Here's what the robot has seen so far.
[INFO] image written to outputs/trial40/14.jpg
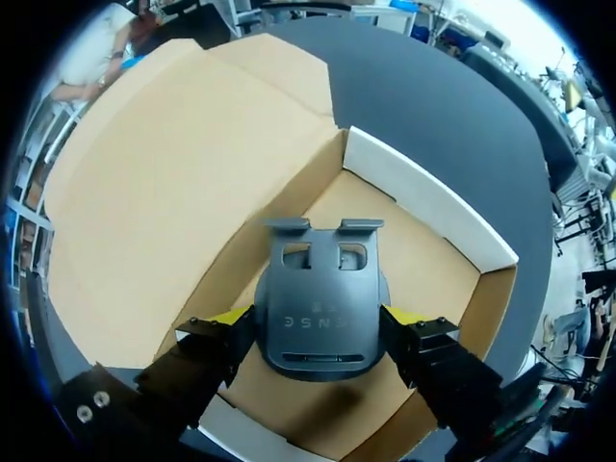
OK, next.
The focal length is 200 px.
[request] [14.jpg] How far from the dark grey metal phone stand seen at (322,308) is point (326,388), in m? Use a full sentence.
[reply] Point (326,388) and the dark grey metal phone stand seen at (322,308) sit about 0.062 meters from each other.
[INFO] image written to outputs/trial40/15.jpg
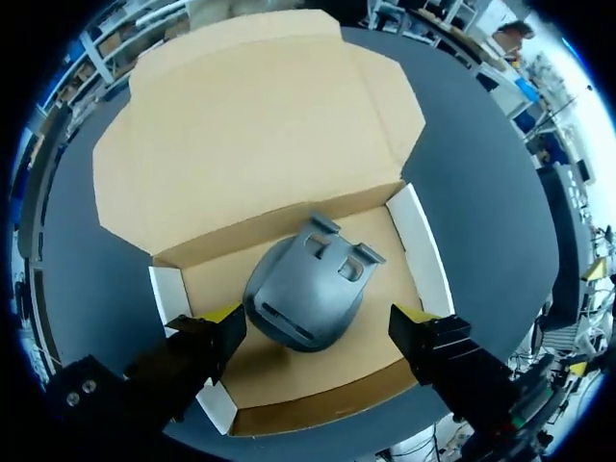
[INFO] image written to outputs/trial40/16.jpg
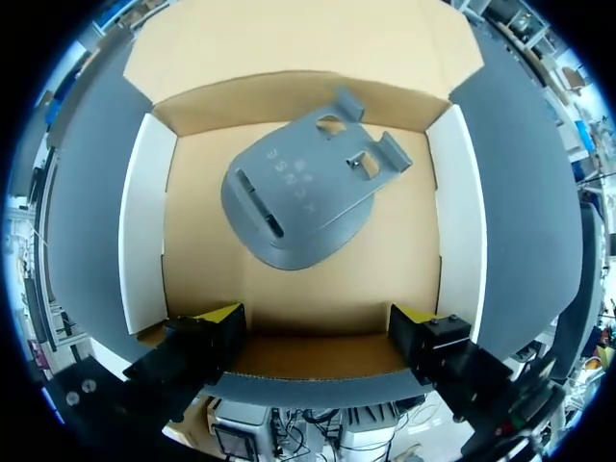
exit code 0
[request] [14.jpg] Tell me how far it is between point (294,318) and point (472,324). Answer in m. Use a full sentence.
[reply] As the crow flies, point (294,318) to point (472,324) is 0.124 meters.
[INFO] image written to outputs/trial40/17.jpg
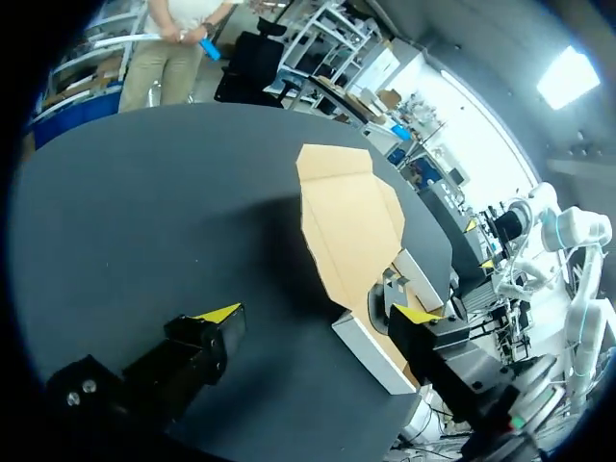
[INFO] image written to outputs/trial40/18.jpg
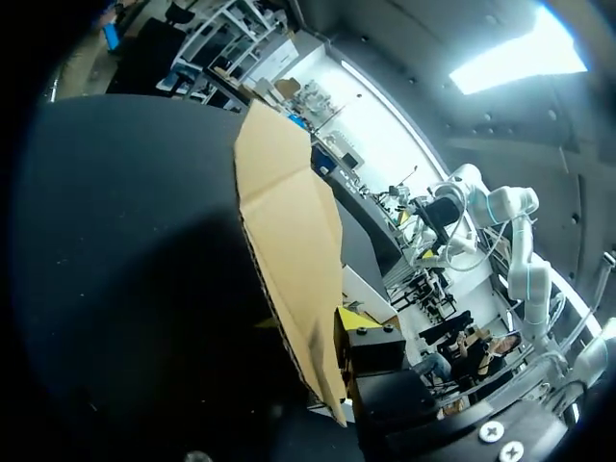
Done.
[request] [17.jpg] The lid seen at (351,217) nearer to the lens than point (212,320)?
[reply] no
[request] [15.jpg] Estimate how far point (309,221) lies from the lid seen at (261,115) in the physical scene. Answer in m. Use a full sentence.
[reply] The lid seen at (261,115) and point (309,221) are 0.083 meters apart.
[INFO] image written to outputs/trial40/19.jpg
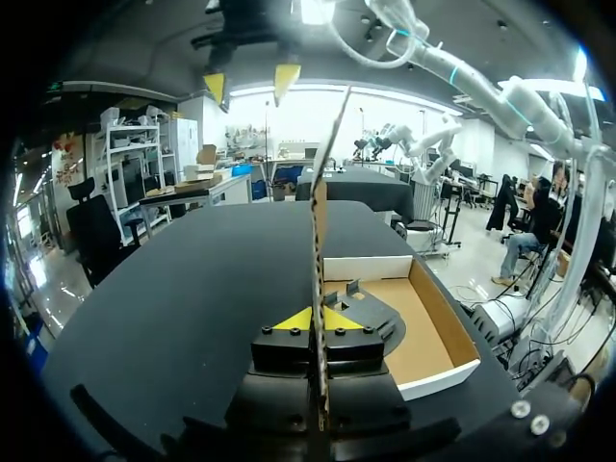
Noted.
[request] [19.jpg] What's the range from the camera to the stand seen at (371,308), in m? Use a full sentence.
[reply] The stand seen at (371,308) appears at a camera distance of 0.233 meters.
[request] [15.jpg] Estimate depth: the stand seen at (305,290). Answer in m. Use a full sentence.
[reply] The distance from the camera to the stand seen at (305,290) comes out to 0.134 meters.
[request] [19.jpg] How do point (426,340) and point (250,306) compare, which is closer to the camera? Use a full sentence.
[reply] In the depth comparison of point (426,340) and point (250,306), the closer one is point (426,340).
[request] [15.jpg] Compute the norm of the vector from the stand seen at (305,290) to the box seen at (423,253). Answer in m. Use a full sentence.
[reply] The distance from the stand seen at (305,290) to the box seen at (423,253) is 0.097 meters.
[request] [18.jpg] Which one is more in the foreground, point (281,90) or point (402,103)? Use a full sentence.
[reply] Depth-wise, of point (281,90) and point (402,103), the nearer is point (281,90).
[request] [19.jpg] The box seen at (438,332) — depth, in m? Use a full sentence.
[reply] Along the camera's viewing axis, the box seen at (438,332) is 0.197 meters out.
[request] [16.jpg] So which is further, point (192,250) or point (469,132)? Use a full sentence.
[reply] When point (192,250) and point (469,132) are compared by camera distance, the farther is point (192,250).
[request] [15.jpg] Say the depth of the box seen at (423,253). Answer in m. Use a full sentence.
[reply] From the lens, the box seen at (423,253) is about 0.146 meters away.
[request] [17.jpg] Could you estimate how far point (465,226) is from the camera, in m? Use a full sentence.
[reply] The camera sees point (465,226) at a depth of 1.201 meters.
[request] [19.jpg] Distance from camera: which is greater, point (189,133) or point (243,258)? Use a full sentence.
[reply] Of point (189,133) and point (243,258), the one farther from the camera is point (189,133).
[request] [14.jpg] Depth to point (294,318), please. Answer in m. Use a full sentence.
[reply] The image puts point (294,318) at a depth of 0.102 meters.
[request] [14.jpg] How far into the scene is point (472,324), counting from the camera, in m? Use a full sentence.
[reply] Relative to the camera, point (472,324) sits at a depth of 0.103 meters.
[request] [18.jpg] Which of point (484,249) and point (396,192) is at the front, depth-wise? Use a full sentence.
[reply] Between point (484,249) and point (396,192), the one more in the foreground is point (396,192).
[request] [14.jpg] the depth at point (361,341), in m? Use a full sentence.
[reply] Seen from the camera, point (361,341) lies at a depth of 0.099 meters.
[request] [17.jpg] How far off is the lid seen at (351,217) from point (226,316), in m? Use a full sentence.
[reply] The distance from point (226,316) to the lid seen at (351,217) is 0.182 meters.
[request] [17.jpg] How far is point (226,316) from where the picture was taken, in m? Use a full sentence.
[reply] From where the picture was taken, point (226,316) is about 0.086 meters away.
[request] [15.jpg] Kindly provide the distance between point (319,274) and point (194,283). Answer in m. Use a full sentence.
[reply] As the crow flies, point (319,274) to point (194,283) is 0.105 meters.
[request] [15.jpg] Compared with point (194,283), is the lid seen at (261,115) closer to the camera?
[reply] yes
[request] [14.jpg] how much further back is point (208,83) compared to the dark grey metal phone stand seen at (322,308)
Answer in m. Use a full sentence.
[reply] Behind the dark grey metal phone stand seen at (322,308), at a greater camera distance, sits point (208,83), by 0.101 meters.
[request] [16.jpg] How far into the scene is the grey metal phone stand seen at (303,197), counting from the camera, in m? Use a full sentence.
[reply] Relative to the camera, the grey metal phone stand seen at (303,197) sits at a depth of 0.116 meters.
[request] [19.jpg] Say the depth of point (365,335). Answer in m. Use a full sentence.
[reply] The z-distance from the camera to point (365,335) is 0.080 meters.
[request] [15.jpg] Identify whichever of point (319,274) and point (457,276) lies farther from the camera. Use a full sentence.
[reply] Of point (319,274) and point (457,276), the more remote from the camera is point (457,276).
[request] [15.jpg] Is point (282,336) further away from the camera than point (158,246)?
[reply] yes
